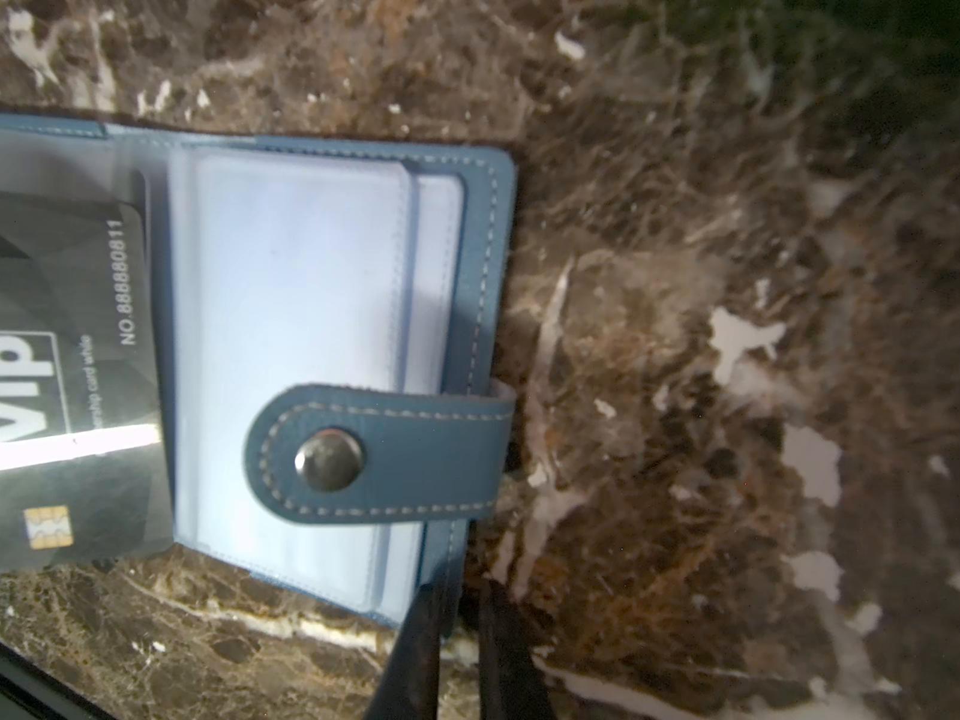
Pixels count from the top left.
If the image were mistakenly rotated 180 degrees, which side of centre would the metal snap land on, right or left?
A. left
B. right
B

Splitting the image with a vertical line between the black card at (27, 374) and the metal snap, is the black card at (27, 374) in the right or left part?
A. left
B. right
A

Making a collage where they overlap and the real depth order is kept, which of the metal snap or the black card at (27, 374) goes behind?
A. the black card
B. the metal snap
A

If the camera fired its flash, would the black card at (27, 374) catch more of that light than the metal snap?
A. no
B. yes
A

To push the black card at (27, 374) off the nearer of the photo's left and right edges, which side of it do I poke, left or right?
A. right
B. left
A

